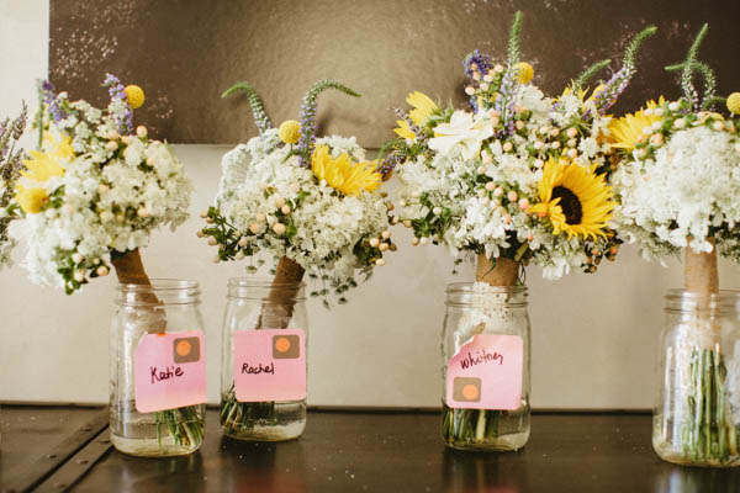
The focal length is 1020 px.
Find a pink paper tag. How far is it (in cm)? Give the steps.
Position in the image: (170, 371)
Edges: (147, 412), (193, 330)
Size in pixels = √((193 − 147)² + (412 − 330)²) = 94 px
True size ≈ 8.9 cm
Distance from the camera = focal length × true size ÷ size in pixels = 1020 × 8.9 ÷ 94 = 96.6 cm
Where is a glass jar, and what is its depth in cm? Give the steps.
Position in the image: (158, 369)
Edges: (157, 456), (159, 280)
Size in pixels = √((159 − 157)² + (456 − 280)²) = 176 px
True size ≈ 17.1 cm
Distance from the camera = focal length × true size ÷ size in pixels = 1020 × 17.1 ÷ 176 = 99.1 cm
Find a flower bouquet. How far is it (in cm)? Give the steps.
Position in the image: (511, 186)
Edges: (459, 445), (518, 12)
Size in pixels = √((518 − 459)² + (445 − 12)²) = 437 px
True size ≈ 41.5 cm
Distance from the camera = focal length × true size ÷ size in pixels = 1020 × 41.5 ÷ 437 = 96.9 cm
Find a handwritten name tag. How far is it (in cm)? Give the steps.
Position in the image: (486, 374)
Edges: (449, 406), (522, 342)
Size in pixels = √((522 − 449)² + (406 − 342)²) = 97 px
True size ≈ 9.5 cm
Distance from the camera = focal length × true size ÷ size in pixels = 1020 × 9.5 ÷ 97 = 99.9 cm
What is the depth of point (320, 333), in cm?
121.7
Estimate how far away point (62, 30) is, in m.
1.17
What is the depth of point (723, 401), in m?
0.96
